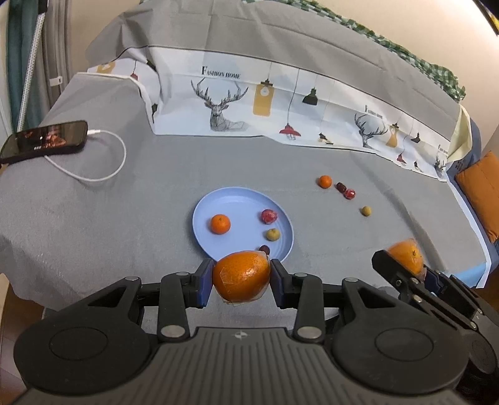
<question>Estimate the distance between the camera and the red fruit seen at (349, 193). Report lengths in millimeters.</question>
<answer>About 599 millimetres.</answer>
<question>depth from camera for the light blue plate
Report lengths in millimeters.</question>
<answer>About 491 millimetres.</answer>
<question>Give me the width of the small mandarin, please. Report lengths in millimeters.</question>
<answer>About 39 millimetres.</answer>
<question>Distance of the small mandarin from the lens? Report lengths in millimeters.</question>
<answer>About 420 millimetres.</answer>
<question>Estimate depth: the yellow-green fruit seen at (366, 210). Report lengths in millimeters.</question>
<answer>About 576 millimetres.</answer>
